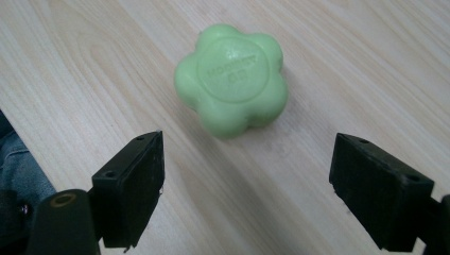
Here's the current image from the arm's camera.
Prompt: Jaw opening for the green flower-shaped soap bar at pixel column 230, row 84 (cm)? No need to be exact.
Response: 6 centimetres.

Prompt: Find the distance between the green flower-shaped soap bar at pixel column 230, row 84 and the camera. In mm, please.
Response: 122 millimetres.

